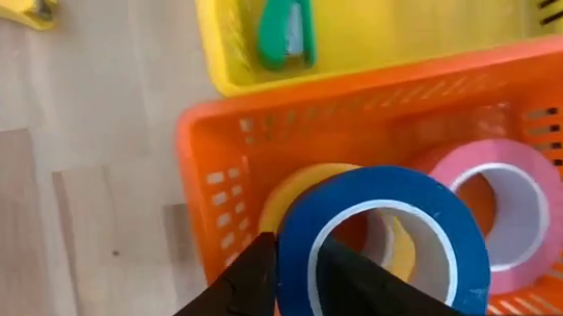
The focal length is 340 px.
(1) you need to point at the orange basket seen at (439, 114) - up or down in your camera picture?
(A) down
(B) up
Solution: (B) up
(2) Figure out if the end effector must move up or down in its own image frame to point at the blue tape roll seen at (391, 188).
(A) down
(B) up
Solution: (B) up
(3) how should u move the fingers to reach the yellow tape seen at (402, 268) (side, height, depth)
(A) 35 mm left, 10 mm down, 1 mm forward
(B) 35 mm right, 10 mm down, 1 mm forward
Solution: (B) 35 mm right, 10 mm down, 1 mm forward
(4) How far does the camera sit from the pink tape seen at (527, 237)?
(A) 61 mm
(B) 132 mm
Solution: (B) 132 mm
(5) Determine the left-right offset of the blue tape roll seen at (391, 188) from the fingertips.
(A) 24 mm left
(B) 24 mm right
Solution: (B) 24 mm right
